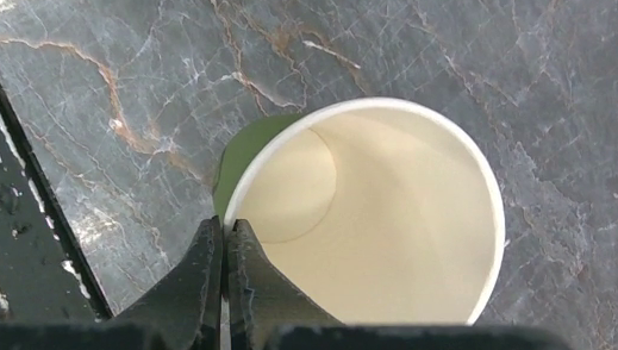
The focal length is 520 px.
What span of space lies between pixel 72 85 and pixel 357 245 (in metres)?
0.15

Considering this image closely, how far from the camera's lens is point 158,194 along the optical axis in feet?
0.85

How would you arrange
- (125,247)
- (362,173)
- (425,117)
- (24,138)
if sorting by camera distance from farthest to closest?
(125,247) > (24,138) > (362,173) > (425,117)

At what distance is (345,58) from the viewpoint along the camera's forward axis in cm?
27.5

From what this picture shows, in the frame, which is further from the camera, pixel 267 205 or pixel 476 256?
pixel 267 205

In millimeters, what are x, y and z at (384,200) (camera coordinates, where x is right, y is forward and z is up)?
(28, 206, -10)

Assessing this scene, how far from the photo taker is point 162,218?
0.26 m

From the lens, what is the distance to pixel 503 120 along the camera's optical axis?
309 mm

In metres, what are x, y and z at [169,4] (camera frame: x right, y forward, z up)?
(-0.068, 0.244, 0.084)

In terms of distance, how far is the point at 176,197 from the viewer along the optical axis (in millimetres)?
263

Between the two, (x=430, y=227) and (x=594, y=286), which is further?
(x=594, y=286)

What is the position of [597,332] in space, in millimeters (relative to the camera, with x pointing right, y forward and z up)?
(182, 360, -101)

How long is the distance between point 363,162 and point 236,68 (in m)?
0.09

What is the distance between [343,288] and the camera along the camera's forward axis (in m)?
0.20

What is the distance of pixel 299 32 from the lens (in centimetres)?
26.5

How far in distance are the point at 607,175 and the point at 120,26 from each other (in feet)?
0.96

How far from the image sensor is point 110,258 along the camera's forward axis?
0.26m

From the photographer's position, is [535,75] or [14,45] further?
[535,75]

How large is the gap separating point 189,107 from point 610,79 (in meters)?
0.24

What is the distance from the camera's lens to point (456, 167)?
0.17 metres

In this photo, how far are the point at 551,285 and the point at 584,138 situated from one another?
3.59 inches

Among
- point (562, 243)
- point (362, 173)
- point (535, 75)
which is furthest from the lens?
point (562, 243)

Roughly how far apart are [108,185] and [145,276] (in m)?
0.05
